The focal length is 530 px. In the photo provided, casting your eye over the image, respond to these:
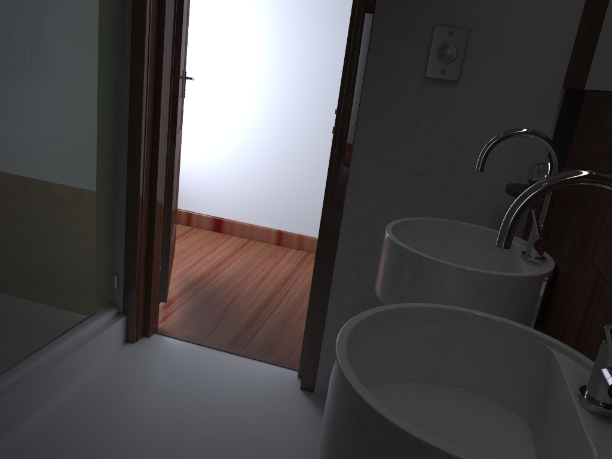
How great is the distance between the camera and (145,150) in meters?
2.06

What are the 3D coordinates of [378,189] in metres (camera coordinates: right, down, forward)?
(0.25, -0.14, 1.84)

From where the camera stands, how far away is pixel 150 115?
204 cm

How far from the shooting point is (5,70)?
4.80 ft

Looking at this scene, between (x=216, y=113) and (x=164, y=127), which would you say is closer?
(x=164, y=127)

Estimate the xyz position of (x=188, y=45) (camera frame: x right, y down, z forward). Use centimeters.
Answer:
(-78, -122, 352)

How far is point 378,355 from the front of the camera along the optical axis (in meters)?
0.92

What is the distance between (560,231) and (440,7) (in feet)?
2.63

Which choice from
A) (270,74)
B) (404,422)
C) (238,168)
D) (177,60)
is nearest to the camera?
(404,422)

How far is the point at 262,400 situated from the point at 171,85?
1280 mm

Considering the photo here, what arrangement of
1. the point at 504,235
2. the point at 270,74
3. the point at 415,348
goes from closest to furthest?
the point at 504,235, the point at 415,348, the point at 270,74

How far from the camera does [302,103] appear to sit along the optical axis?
11.2ft

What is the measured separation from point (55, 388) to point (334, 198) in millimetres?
1196

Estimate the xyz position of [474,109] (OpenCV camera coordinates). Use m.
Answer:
(0.54, -0.38, 1.69)

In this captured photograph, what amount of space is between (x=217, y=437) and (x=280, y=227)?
202cm

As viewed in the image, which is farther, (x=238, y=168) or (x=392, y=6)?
(x=238, y=168)

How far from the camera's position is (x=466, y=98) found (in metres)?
1.69

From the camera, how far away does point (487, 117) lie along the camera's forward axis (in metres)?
1.69

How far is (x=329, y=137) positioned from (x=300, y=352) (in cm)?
157

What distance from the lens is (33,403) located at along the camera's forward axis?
177 centimetres

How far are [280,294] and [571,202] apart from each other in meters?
1.91

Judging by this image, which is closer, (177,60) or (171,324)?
(177,60)

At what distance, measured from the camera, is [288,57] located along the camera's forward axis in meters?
3.37
